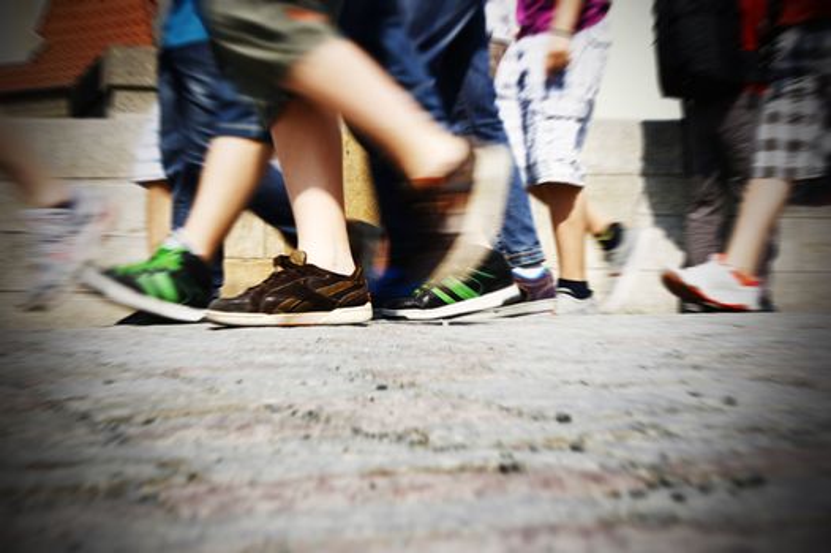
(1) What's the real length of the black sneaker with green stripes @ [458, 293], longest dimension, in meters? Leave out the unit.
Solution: 0.26
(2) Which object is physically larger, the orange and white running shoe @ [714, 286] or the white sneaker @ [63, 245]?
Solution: white sneaker
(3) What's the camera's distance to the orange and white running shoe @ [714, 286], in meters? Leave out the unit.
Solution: 1.59
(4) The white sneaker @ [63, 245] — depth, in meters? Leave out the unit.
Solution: 1.55
